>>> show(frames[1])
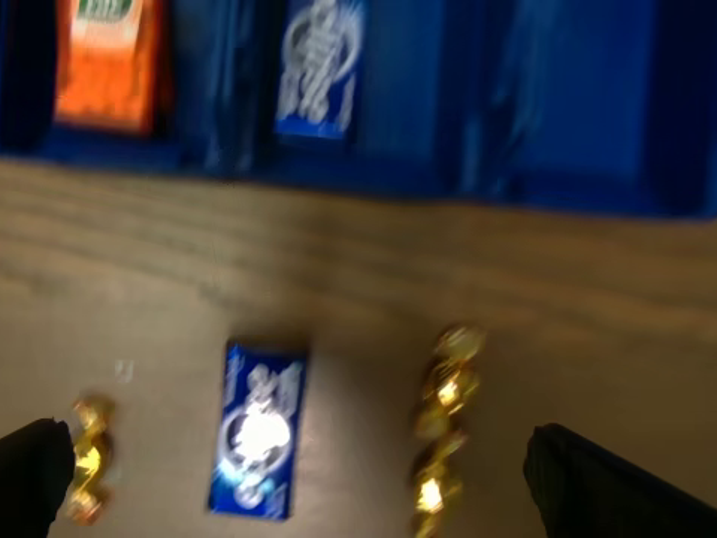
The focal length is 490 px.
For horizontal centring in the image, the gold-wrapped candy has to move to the right.
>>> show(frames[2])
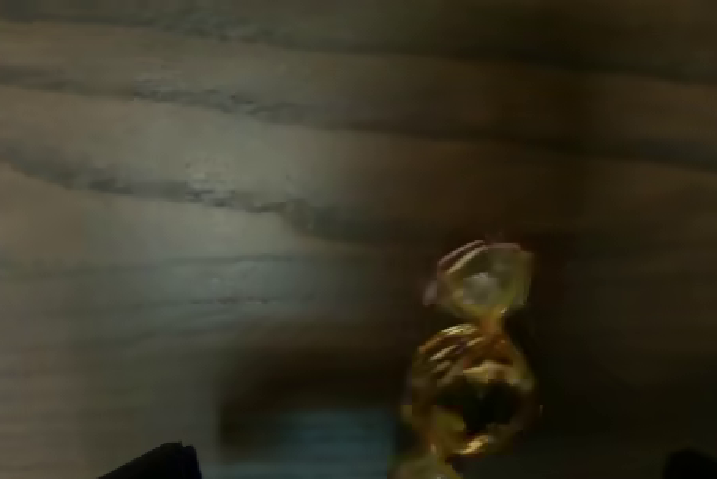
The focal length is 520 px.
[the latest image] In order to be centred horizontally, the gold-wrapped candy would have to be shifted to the left.
